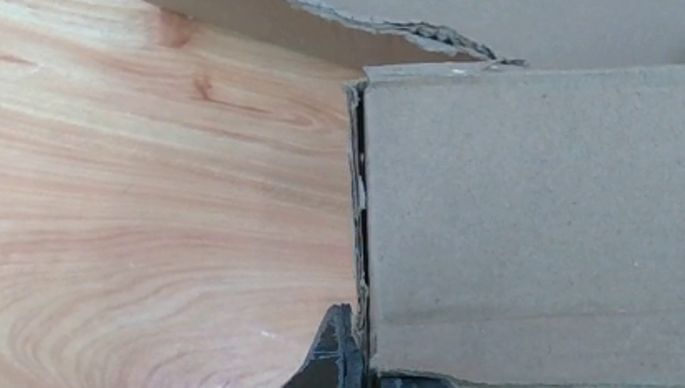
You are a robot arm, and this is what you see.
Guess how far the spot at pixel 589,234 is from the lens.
Around 11.5 cm

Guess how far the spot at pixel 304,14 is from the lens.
Around 21.4 cm

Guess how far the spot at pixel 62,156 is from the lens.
Around 23.4 cm

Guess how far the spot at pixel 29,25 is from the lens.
Around 24.7 cm

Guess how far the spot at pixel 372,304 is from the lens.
Around 11.3 cm

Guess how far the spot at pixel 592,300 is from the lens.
Around 11.0 cm

